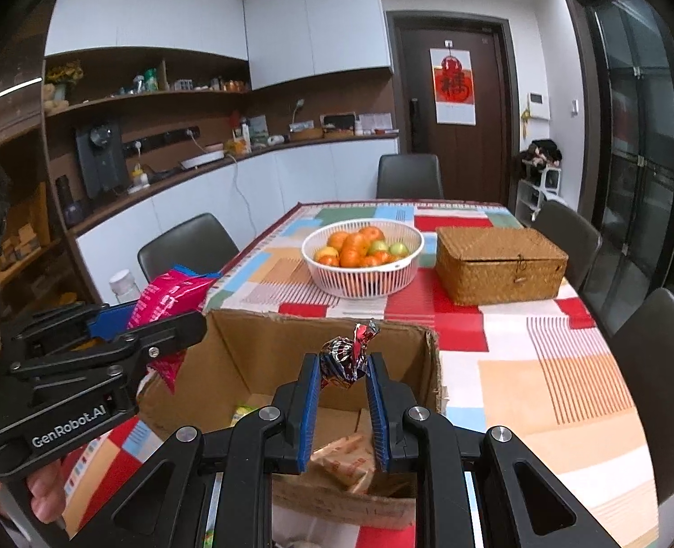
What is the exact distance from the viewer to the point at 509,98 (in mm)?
1531

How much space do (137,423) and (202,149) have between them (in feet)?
5.999

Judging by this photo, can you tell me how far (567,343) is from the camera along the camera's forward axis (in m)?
0.333

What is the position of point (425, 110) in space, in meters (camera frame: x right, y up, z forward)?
(0.701, 1.331, 1.885)

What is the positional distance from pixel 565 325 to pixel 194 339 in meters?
0.542

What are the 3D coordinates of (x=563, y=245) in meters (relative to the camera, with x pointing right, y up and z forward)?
(0.608, 0.085, 0.561)

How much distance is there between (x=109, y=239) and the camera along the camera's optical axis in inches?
29.56

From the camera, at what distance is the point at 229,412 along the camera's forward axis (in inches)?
11.55

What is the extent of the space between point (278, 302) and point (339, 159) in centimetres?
155.5

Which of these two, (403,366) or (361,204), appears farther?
(361,204)

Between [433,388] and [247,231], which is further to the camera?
[247,231]

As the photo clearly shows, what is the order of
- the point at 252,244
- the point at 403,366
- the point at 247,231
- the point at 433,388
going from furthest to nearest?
the point at 247,231 → the point at 252,244 → the point at 403,366 → the point at 433,388

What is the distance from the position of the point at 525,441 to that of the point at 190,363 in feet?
1.265

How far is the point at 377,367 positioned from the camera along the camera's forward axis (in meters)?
0.098

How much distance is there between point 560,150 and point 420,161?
1156mm

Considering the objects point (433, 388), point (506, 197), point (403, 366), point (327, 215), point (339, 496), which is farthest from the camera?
point (506, 197)

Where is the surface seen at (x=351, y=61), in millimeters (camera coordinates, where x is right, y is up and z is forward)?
(88, 1401, 1436)

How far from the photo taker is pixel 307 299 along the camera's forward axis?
1.777 ft

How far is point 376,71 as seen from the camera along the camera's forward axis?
5.193 ft

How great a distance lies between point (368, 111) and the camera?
1844 millimetres

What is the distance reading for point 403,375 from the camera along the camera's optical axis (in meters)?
0.253

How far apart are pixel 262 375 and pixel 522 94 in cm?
240.3
